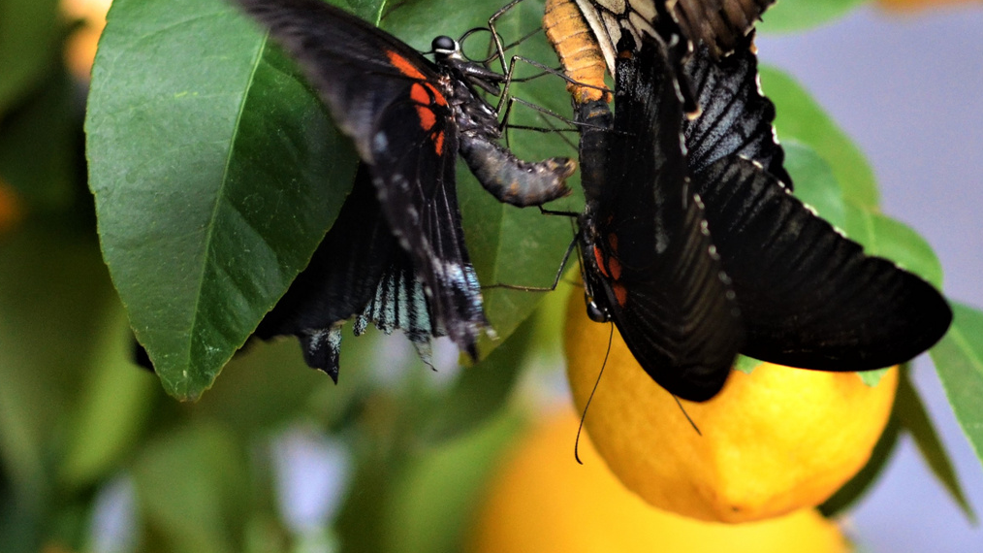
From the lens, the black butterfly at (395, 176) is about thirty-three centimetres away.
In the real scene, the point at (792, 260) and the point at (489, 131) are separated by seven centimetres, point to point.
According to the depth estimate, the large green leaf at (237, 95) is thirty-six centimetres from the camera.
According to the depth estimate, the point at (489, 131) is thirty-seven centimetres from the camera.
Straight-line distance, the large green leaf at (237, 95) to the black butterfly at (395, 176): five centimetres.
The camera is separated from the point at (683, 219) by thirty-two centimetres.
